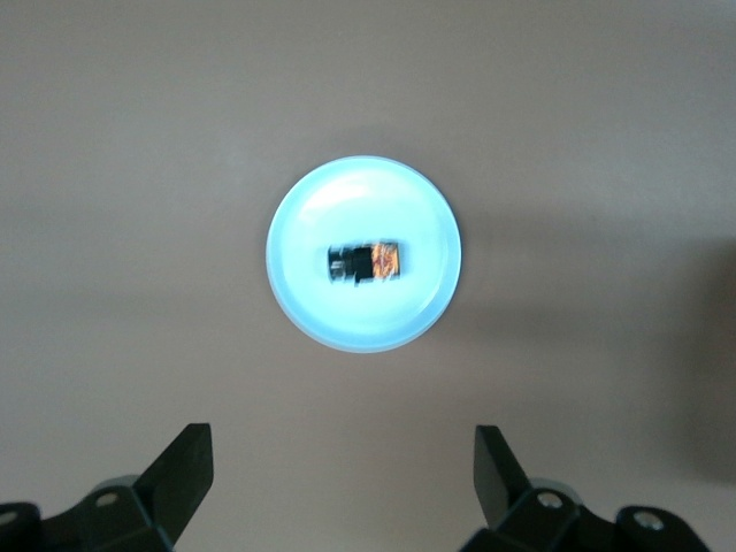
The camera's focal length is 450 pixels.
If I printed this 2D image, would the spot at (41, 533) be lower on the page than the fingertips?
Yes.
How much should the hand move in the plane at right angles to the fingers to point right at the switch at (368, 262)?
0.007 m right and 0.057 m up.
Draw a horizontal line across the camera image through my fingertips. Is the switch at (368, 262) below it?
No.
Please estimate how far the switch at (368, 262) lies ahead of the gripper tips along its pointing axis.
0.258 m more.
